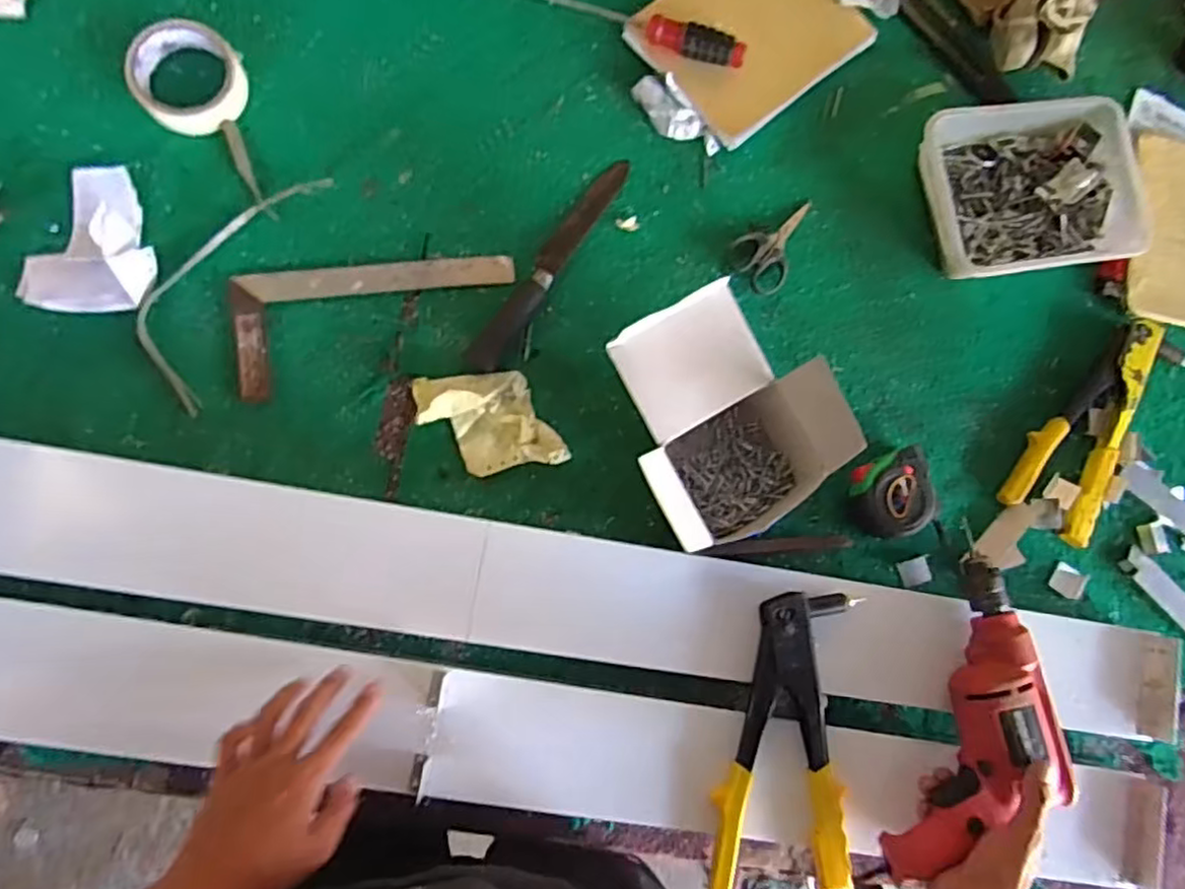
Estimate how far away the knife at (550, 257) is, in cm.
65.1
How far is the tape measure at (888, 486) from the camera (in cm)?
66.4
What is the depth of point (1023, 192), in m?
0.690
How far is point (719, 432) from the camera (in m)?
0.541
